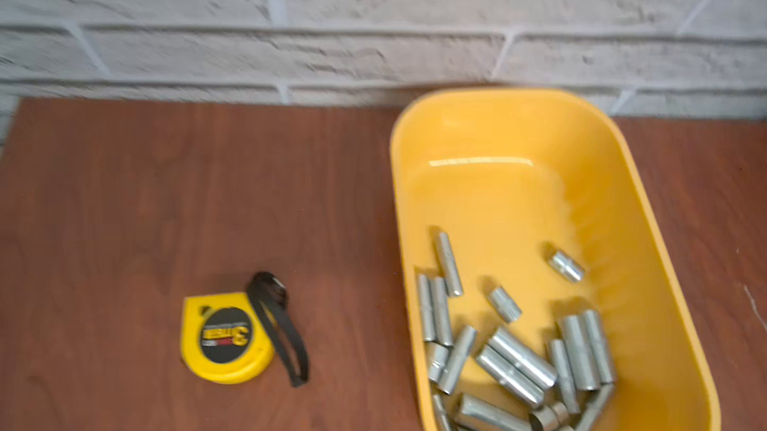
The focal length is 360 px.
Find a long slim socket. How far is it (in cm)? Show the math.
Location: (467, 335)
Endpoints: (443, 392), (471, 326)
Size in pixels = √((471 − 443)² + (392 − 326)²) = 72 px
Actual size ≈ 4.9 cm
Depth = focal length × actual size / size in pixels = 360 × 4.9 / 72 = 24.5 cm
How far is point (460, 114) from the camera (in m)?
0.286
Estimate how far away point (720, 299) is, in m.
0.295
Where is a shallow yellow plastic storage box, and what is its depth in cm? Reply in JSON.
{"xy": [513, 169], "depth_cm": 32.4}
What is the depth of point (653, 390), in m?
0.236
